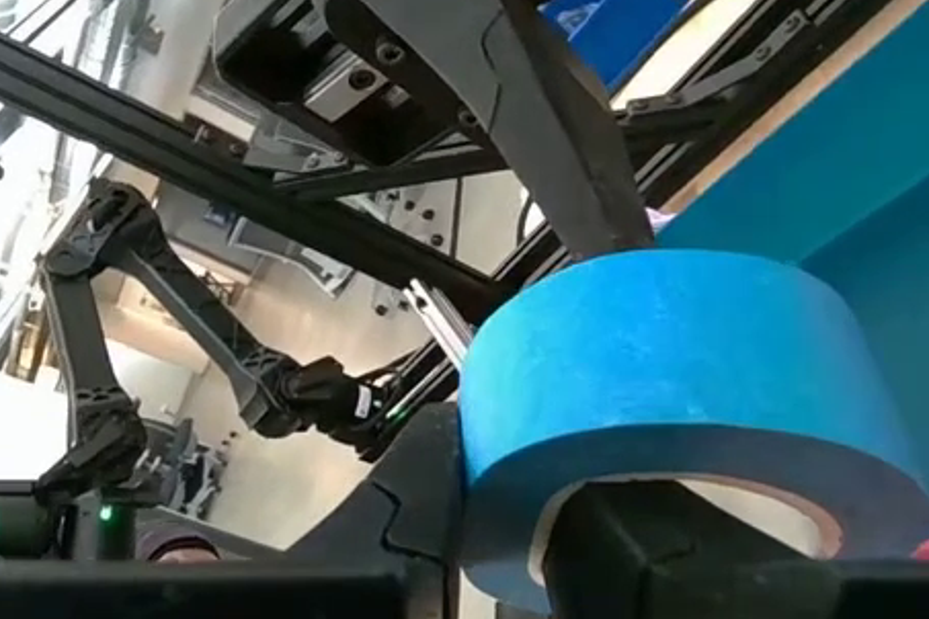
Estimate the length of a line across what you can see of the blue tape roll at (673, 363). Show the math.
Physical size: about 5.2 cm
Opposite edges: (467, 451), (880, 383)
Size in the image = sqrt((880 - 467)^2 + (451 - 383)^2) = 419 px
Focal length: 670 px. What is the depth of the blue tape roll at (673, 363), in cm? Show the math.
Distance = focal length * physical size / size in the image = 670 * 5.2 / 419 = 8.3 cm
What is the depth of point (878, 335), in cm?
28.6
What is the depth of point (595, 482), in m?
0.075
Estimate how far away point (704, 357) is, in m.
0.076
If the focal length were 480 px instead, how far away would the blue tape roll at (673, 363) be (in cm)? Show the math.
Distance = focal length * physical size / size in the image = 480 * 5.2 / 419 = 6.0 cm
